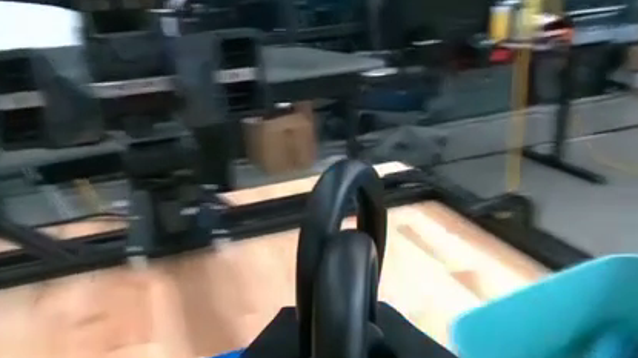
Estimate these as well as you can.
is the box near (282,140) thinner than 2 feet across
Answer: Yes.
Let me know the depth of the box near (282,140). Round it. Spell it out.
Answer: Eleven feet.
